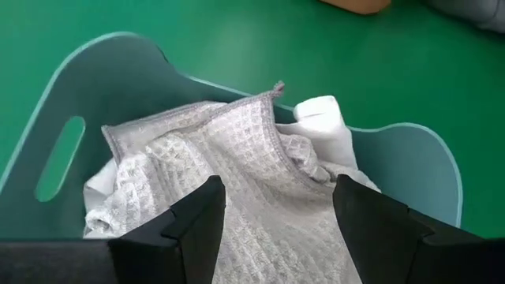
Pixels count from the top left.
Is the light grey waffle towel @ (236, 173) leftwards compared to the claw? yes
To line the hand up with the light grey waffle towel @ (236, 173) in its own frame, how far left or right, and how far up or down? 2.3 centimetres to the left, 2.1 centimetres down
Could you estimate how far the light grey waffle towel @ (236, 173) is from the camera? 17.1 centimetres
